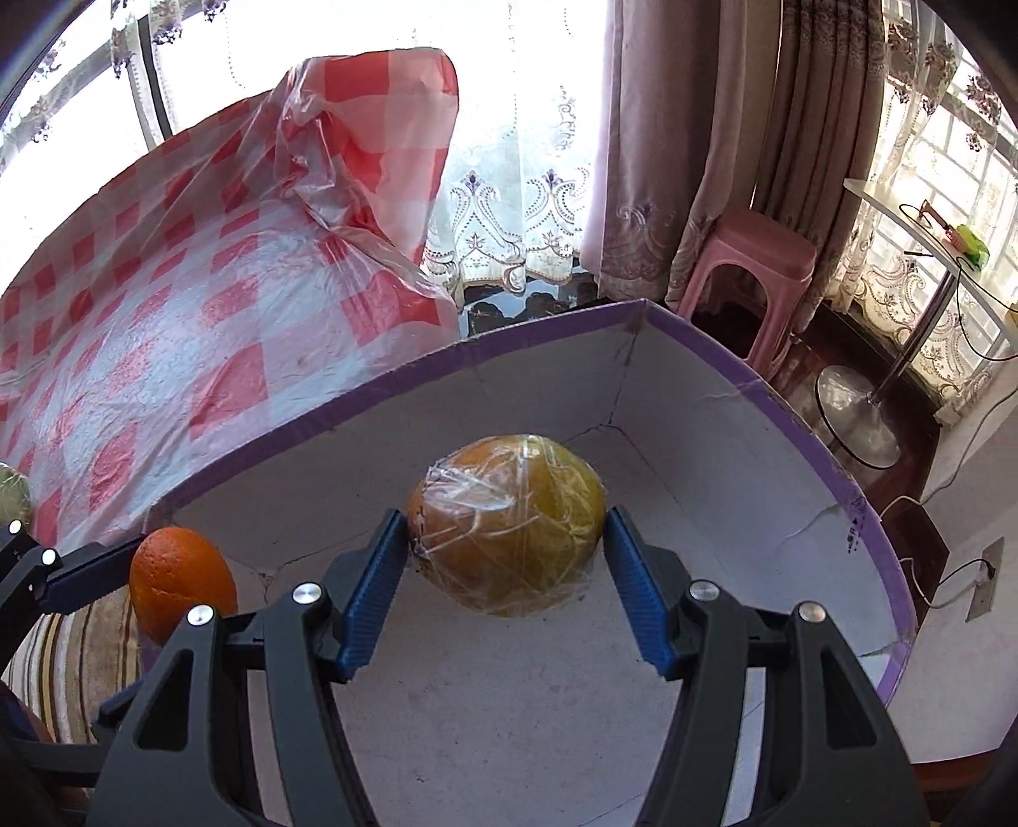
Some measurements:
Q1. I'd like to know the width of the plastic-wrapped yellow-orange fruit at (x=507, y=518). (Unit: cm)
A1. approx. 5.2 centimetres

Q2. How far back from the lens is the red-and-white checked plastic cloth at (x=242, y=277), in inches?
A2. approx. 10.3 inches

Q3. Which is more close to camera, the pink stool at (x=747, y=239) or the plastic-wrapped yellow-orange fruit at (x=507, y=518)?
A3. the plastic-wrapped yellow-orange fruit

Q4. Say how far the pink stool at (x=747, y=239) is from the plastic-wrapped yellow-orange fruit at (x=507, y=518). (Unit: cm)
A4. approx. 95.5 centimetres

